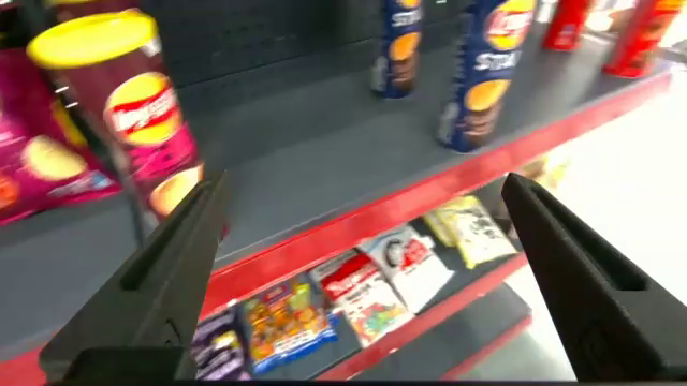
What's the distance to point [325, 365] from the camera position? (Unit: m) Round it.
0.65 metres
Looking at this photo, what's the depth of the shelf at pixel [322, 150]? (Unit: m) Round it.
0.46 metres
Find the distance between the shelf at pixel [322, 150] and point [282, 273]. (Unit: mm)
177 millimetres
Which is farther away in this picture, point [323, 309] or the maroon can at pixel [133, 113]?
Point [323, 309]
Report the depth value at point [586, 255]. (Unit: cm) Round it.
9 centimetres
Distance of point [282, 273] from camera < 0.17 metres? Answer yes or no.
No
